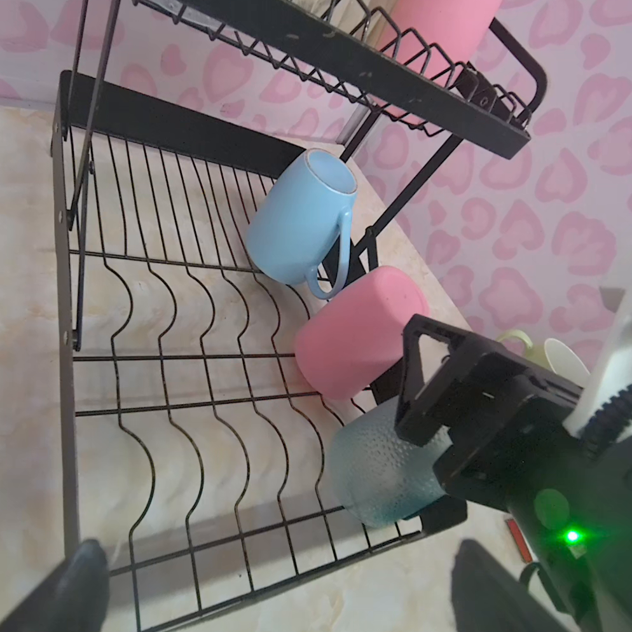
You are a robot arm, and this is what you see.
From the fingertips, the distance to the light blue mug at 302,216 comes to 32.1 cm.
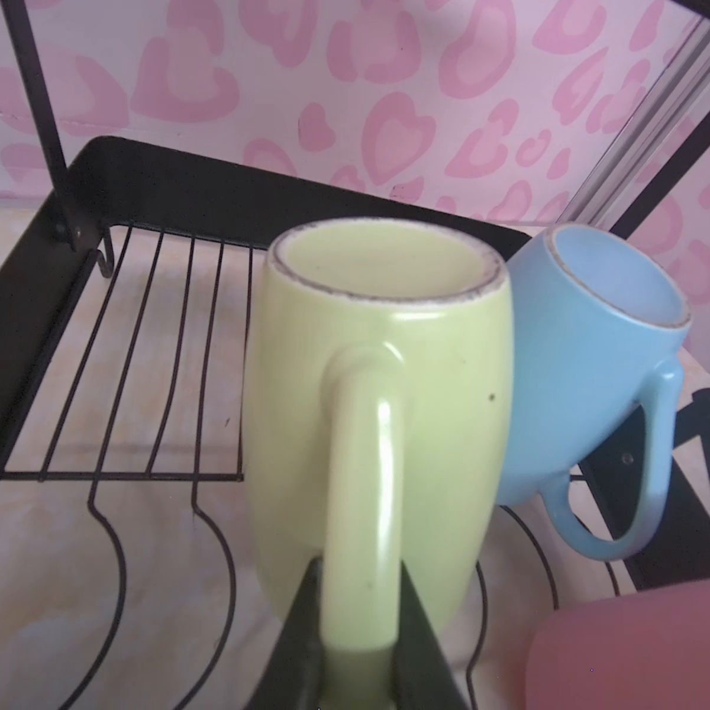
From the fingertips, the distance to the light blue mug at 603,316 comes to 10.8 cm.
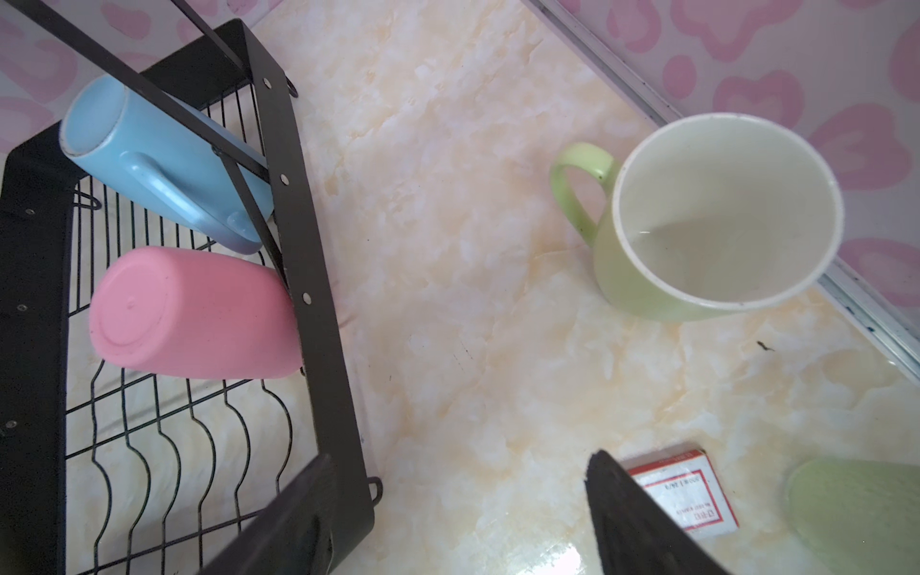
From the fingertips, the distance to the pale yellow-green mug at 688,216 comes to 20.8 cm.
